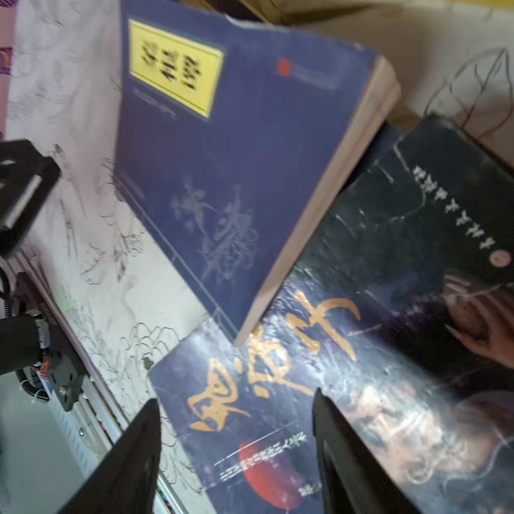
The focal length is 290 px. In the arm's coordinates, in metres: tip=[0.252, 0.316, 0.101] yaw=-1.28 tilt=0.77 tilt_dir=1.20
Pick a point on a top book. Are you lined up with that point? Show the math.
Top book: pixel (256, 108)
Going straight down, the gripper lands at: (304, 358)
Offset right in the image ≈ -0.017 m
Offset up in the image ≈ 0.111 m
Image right, in the arm's axes = (cos(yaw), sin(yaw)) = (cos(-1.28), sin(-1.28)) = (0.287, -0.958)
Image up, in the arm's axes = (-sin(yaw), cos(yaw)) = (0.958, 0.287)
Move = offset right × image right + offset up × image up = -0.017 × (0.287, -0.958) + 0.111 × (0.958, 0.287) = (0.101, 0.048) m
Goal = tip + move = (0.252, 0.316) + (0.101, 0.048) = (0.353, 0.364) m
Length of the move = √(0.101² + 0.048²) = 0.112 m
Lined up (within 0.02 m)? 0.112 ≥ 0.02, so no
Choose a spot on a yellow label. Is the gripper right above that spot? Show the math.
Yellow label: pixel (173, 63)
Going straight down, the gripper lands at: (304, 358)
Offset right in the image ≈ -0.078 m
Offset up in the image ≈ 0.152 m
Image right, in the arm's axes = (cos(yaw), sin(yaw)) = (cos(-1.28), sin(-1.28)) = (0.287, -0.958)
Image up, in the arm's axes = (-sin(yaw), cos(yaw)) = (0.958, 0.287)
Move = offset right × image right + offset up × image up = -0.078 × (0.287, -0.958) + 0.152 × (0.958, 0.287) = (0.123, 0.118) m
Goal = tip + move = (0.252, 0.316) + (0.123, 0.118) = (0.375, 0.434) m
Length of the move = √(0.123² + 0.118²) = 0.170 m
Lined up (within 0.02 m)? 0.170 ≥ 0.02, so no
